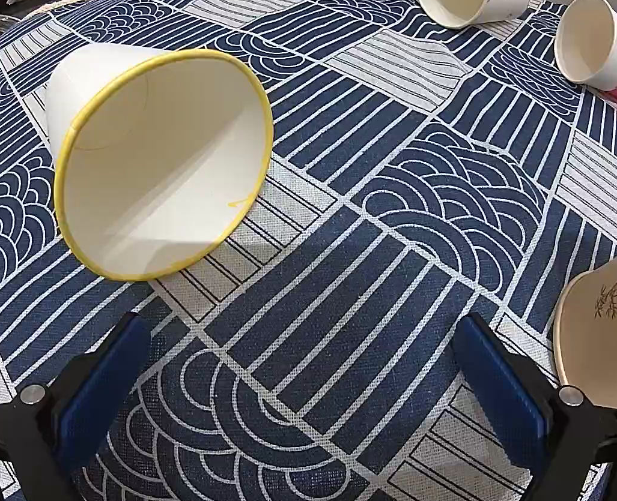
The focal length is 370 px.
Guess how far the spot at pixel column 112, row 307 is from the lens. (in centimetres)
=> Roughly 11.9 centimetres.
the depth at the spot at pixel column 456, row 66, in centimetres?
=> Roughly 20.2 centimetres.
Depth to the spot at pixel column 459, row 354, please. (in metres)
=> Roughly 0.110 metres.
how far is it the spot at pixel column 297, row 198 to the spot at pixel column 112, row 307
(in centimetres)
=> Roughly 8.3 centimetres.
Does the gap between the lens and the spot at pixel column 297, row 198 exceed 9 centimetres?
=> Yes.
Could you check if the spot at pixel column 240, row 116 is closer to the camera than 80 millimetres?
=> No.
